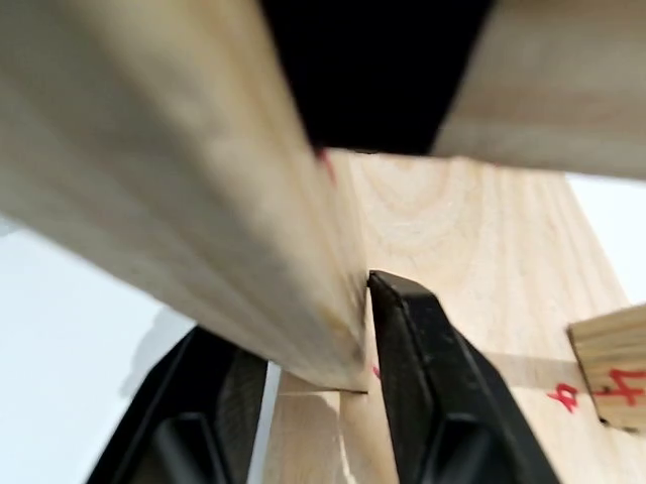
### For this image, determine the depth of the surface at [192, 242]. Reply in plain English.
About 45 millimetres.

### The surface at [560, 399] or the surface at [608, 137], farther from camera? Reply in plain English.
The surface at [560, 399] is the more distant one.

### please estimate depth for the surface at [130, 269]
Reply in plain English.
50 millimetres.

### Check if the surface at [97, 258] is closer to camera than the surface at [595, 279].
yes

### Give an estimate of the distance between the surface at [560, 399] and the surface at [97, 258]. Reply in plain English.
That's roughly 162 millimetres.

